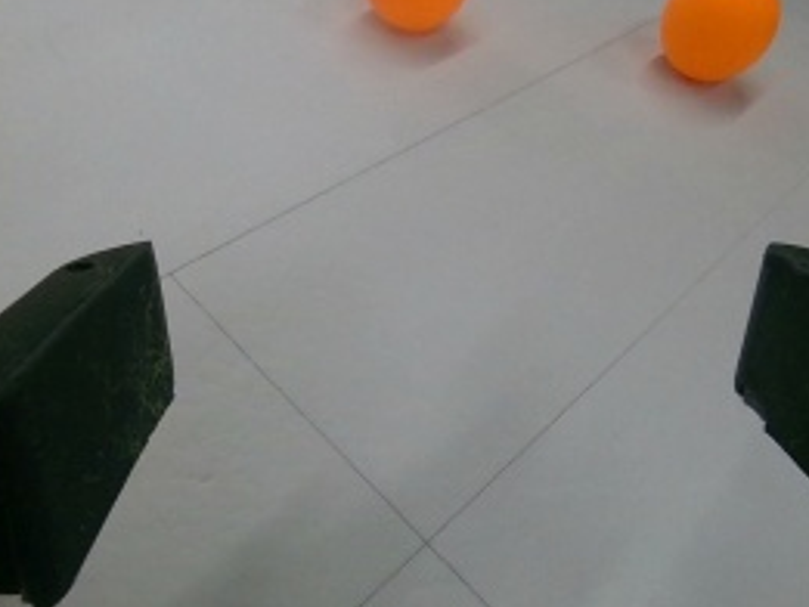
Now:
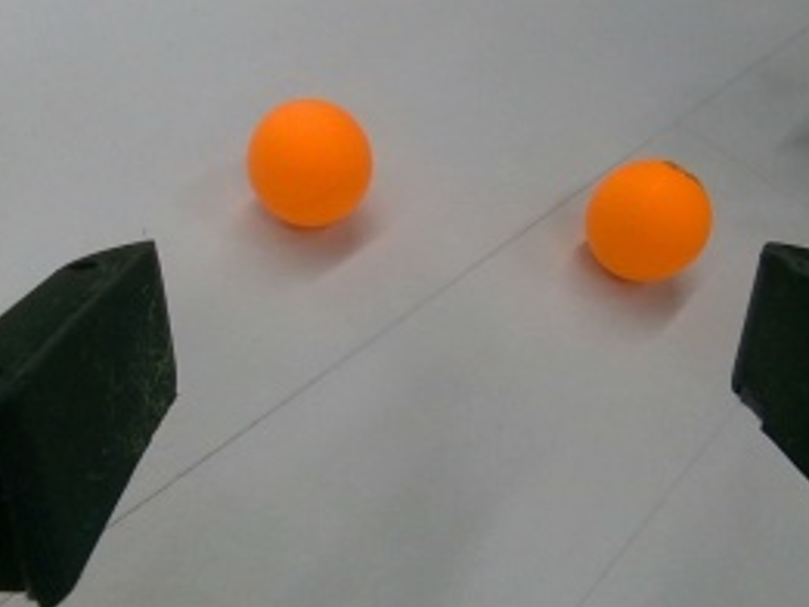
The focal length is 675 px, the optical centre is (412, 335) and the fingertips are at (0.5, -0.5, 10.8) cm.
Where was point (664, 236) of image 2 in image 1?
[734, 35]
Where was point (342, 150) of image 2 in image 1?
out of view
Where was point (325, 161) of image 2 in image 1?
out of view
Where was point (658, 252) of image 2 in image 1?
[728, 50]
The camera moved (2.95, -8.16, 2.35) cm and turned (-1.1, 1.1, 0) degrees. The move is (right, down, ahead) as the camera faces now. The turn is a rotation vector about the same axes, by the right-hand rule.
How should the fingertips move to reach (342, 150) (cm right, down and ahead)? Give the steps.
In image 1: out of view, so can't triangulate
Depth by eye ≈ 20.5 cm
Right of the camera = (x - centre x) × depth / focal length = (342 - 412) × 20.5 / 675 = -2.1 cm
Down from the camera = (y - centre y) × depth / focal length = (150 - 335) × 20.5 / 675 = -5.6 cm
From the fingertips = (right, down, depth) - fingertips = (-2.1, -5.6, 20.5) - (0.5, -0.5, 10.8) = (-2.6, -5.1, 9.7) cm
Between the fingers? no
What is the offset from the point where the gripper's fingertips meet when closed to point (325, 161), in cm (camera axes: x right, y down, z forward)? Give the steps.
In image 1: out of view, so can't triangulate
Depth by eye ≈ 20.2 cm
Right of the camera = (x - centre x) × depth / focal length = (325 - 412) × 20.2 / 675 = -2.6 cm
Down from the camera = (y - centre y) × depth / focal length = (161 - 335) × 20.2 / 675 = -5.2 cm
From the fingertips = (right, down, depth) - fingertips = (-2.6, -5.2, 20.2) - (0.5, -0.5, 10.8) = (-3.1, -4.7, 9.4) cm
Between the fingers? no
